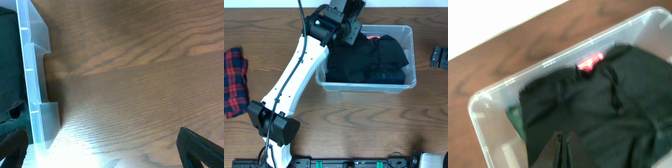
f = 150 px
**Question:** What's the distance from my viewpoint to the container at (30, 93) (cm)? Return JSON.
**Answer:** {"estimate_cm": 18.4}

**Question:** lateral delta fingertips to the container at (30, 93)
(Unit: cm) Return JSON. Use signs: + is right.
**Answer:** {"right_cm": -8.7}

